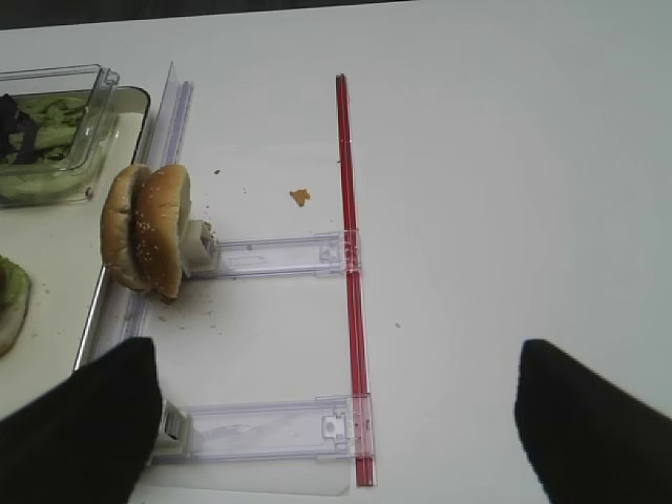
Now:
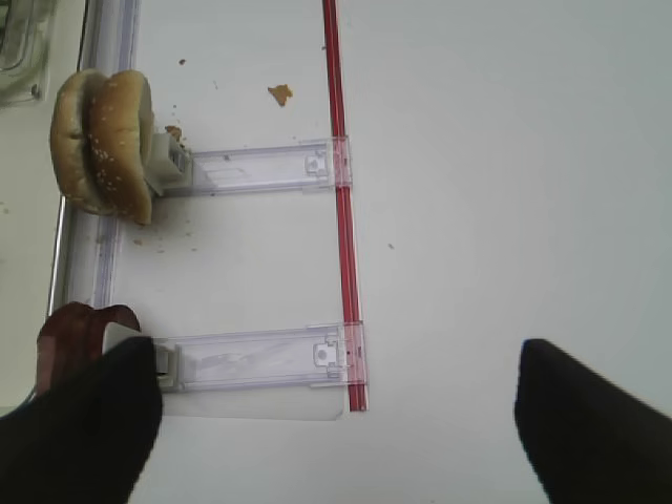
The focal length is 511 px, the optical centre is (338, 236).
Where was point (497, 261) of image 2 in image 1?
[499, 340]
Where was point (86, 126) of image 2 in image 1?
[134, 205]
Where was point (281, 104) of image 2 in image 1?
[300, 205]
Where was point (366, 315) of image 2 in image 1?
[372, 391]
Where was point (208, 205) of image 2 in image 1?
[229, 287]
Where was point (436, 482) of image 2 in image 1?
out of view
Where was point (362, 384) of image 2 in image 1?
[370, 458]
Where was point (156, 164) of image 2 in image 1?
[188, 246]
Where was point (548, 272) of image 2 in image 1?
hidden
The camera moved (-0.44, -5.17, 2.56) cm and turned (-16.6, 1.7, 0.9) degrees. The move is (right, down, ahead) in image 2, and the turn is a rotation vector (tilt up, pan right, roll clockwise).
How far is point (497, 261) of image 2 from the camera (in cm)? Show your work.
In image 1: (499, 340)
Lens distortion: small
With the camera's turn undone = (499, 340) rotated by (16.6, -1.7, -0.9) degrees = (480, 188)
Parallax in y = 188 - 261 = -73 px
Pixels from centre = 188 - 236 = -48 px
Depth = (focal length * move down - pixels from centre * move ahead) / parallax = (511 * (-5.17) - (-48) * 2.56) / (-73) = (-2641.87 - (-122.88)) / (-73) = -2518.99 / (-73) = 34.5 cm
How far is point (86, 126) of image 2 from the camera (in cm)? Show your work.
In image 1: (134, 205)
Lens distortion: small
With the camera's turn undone = (134, 205) rotated by (16.6, -1.7, -0.9) degrees = (101, 52)
Parallax in y = 52 - 126 = -74 px
Pixels from centre = 52 - 236 = -184 px
Depth = (focal length * move down - pixels from centre * move ahead) / parallax = (511 * (-5.17) - (-184) * 2.56) / (-74) = (-2641.87 - (-471.04)) / (-74) = -2170.83 / (-74) = 29.3 cm
